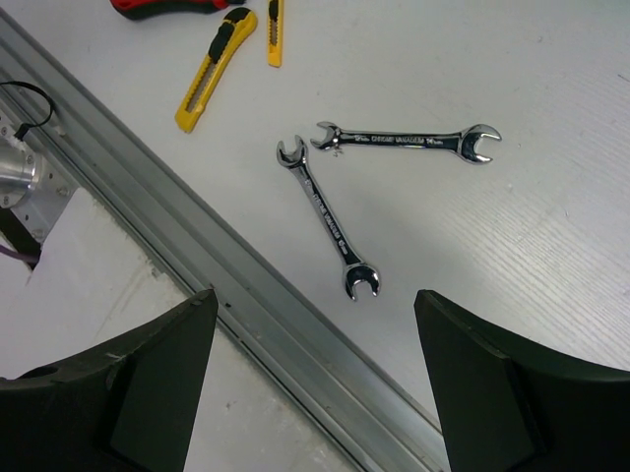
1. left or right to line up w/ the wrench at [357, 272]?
Right.
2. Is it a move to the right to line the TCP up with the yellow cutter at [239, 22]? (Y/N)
N.
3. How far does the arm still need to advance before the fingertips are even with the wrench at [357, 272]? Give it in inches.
4.3in.
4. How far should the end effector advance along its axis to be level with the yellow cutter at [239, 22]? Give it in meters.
0.304m.
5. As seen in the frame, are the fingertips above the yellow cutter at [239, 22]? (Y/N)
N.
